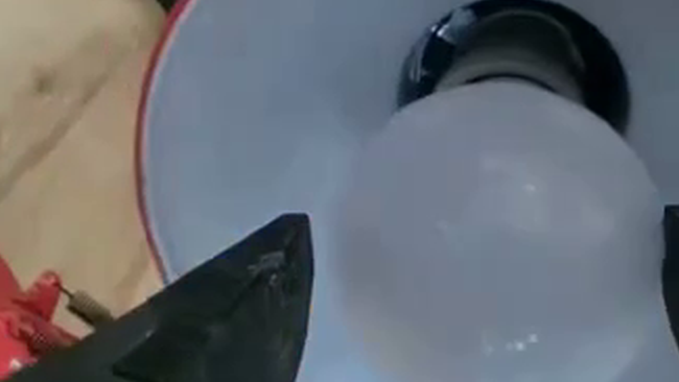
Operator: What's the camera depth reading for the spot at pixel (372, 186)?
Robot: about 11.9 centimeters
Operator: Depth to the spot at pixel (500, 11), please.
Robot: about 14.0 centimeters
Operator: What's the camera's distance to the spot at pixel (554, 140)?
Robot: about 10.9 centimeters
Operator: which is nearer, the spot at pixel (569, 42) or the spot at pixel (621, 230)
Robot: the spot at pixel (621, 230)
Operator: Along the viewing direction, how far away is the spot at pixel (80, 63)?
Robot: about 49.8 centimeters
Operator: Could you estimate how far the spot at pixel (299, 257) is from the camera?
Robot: about 10.4 centimeters
